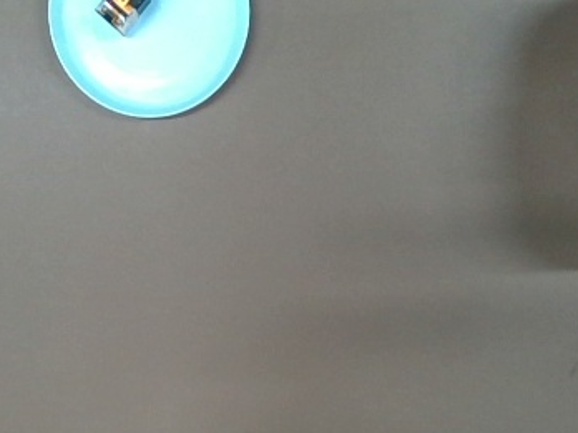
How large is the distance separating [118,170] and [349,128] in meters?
0.228

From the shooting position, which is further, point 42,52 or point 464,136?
point 464,136

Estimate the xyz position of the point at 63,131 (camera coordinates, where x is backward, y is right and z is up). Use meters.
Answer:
(-0.614, -0.220, 0.083)

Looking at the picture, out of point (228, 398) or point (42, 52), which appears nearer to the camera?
point (42, 52)

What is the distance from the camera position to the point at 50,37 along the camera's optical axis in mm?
603

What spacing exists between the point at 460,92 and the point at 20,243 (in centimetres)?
45.5

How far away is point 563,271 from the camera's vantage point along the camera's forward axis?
2.214 feet

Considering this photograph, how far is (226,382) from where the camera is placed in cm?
65.6

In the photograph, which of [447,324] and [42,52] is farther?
[447,324]

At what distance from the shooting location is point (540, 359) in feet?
2.243

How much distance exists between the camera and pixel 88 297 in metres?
0.633

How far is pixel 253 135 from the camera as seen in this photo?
2.073 ft

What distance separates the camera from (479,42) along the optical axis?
0.642 m

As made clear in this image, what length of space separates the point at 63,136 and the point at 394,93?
32.2 centimetres

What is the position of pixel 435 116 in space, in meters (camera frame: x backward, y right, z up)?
(-0.646, 0.138, 0.094)

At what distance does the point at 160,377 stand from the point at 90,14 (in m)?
0.365

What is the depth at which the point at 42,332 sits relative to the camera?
2.075 ft

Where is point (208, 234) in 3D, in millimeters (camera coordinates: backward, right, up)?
(-638, -81, -19)

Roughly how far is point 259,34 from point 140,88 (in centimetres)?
12.4

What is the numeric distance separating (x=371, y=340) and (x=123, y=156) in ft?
1.019

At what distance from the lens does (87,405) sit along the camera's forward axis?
25.40 inches
